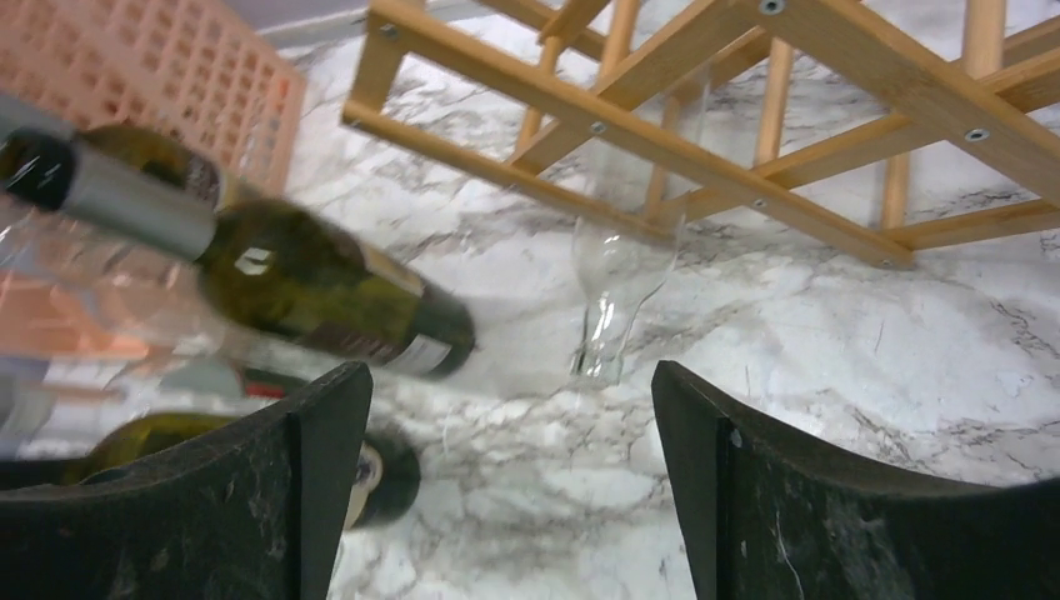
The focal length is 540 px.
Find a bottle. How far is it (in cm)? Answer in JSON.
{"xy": [296, 280], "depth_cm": 26.6}
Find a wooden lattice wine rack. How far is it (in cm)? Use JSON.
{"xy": [961, 100], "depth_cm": 18.4}
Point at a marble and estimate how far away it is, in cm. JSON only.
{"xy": [899, 361], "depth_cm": 32.7}
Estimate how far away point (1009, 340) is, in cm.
31.1
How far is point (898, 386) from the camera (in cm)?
32.4
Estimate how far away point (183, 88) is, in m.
0.458
